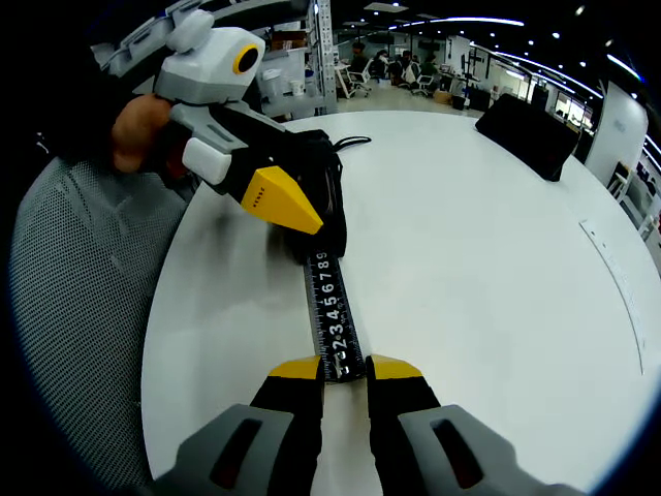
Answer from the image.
viewer distance to the spot at 404,157 - 279 millimetres
viewer distance to the spot at 198,244 - 200 millimetres
viewer distance to the spot at 471,399 - 98 millimetres
viewer distance to the spot at 435,162 - 270 millimetres
viewer distance to the spot at 235,252 - 188 millimetres
viewer distance to the spot at 378,297 - 152 millimetres
